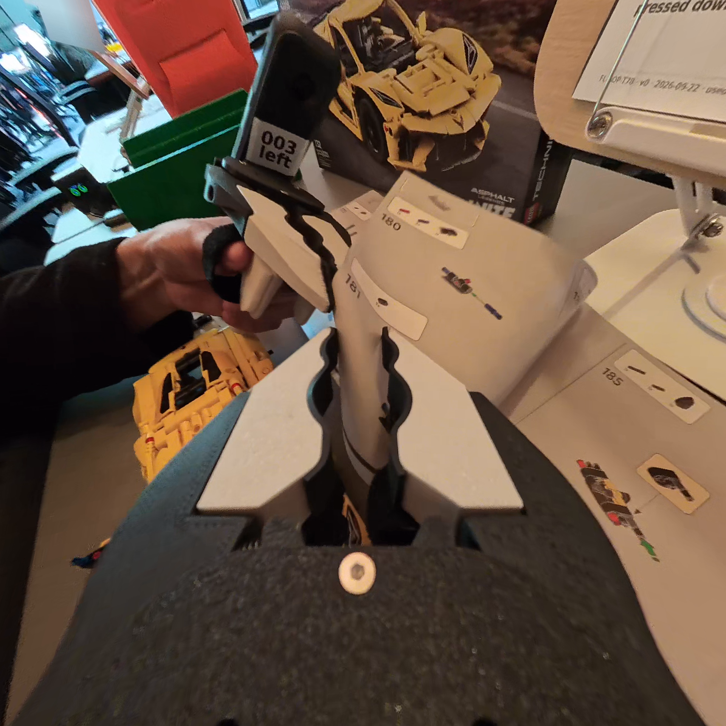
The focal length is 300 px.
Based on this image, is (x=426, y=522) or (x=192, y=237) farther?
(x=192, y=237)

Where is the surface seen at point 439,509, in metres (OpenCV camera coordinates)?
(0.016, 0.031, 0.065)

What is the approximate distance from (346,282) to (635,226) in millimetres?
317

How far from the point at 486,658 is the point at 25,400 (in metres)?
0.425

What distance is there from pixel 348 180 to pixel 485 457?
1.725ft

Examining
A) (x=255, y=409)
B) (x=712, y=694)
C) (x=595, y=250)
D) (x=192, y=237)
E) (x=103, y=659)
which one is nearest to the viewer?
(x=103, y=659)

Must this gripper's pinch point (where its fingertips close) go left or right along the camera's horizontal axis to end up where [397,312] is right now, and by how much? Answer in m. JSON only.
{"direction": "right", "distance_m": 0.018}

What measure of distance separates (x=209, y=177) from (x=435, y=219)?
0.435 ft

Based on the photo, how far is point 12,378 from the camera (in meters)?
0.272

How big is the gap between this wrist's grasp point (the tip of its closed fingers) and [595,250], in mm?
276

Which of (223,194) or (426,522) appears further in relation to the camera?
(223,194)

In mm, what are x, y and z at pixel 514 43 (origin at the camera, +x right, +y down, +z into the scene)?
(111, -233, 223)

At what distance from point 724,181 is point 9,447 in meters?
0.554

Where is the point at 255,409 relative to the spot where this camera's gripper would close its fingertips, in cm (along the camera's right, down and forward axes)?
(-3.0, 2.9, -6.4)

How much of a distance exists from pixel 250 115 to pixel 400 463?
239 mm

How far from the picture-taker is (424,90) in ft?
0.975

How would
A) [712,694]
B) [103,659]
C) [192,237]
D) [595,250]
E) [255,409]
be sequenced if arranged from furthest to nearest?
1. [595,250]
2. [192,237]
3. [712,694]
4. [255,409]
5. [103,659]

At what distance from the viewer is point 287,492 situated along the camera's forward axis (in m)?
0.066

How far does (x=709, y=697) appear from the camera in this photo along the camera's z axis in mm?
133

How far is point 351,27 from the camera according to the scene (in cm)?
31.8

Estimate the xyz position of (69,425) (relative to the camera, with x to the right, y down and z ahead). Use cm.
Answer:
(-31.4, 6.6, 32.5)

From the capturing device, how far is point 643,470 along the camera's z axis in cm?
18.4

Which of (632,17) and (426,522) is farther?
(632,17)

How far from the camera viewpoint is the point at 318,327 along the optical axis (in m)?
0.302

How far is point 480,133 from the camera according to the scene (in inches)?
11.04

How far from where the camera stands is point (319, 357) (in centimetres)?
11.1

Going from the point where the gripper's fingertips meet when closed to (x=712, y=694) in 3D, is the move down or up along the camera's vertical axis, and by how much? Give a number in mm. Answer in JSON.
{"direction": "down", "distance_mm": 160}
